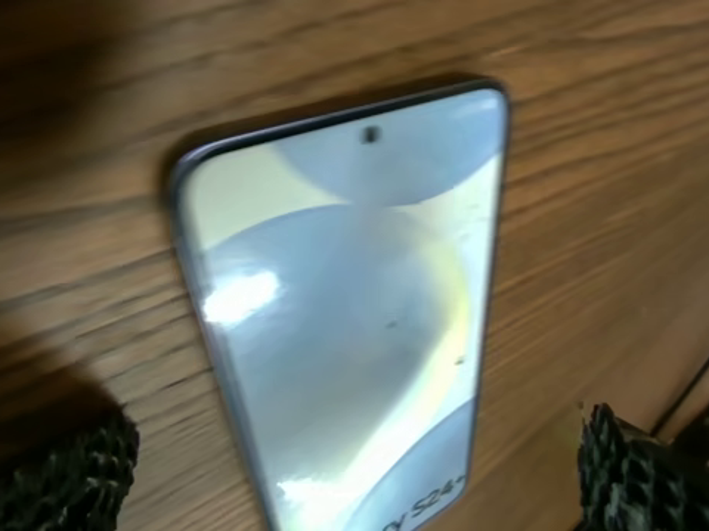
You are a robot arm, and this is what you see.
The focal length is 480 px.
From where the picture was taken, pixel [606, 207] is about 0.169 metres away.
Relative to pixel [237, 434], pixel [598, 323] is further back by 0.096 metres.
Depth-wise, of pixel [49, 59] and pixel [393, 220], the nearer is pixel [49, 59].
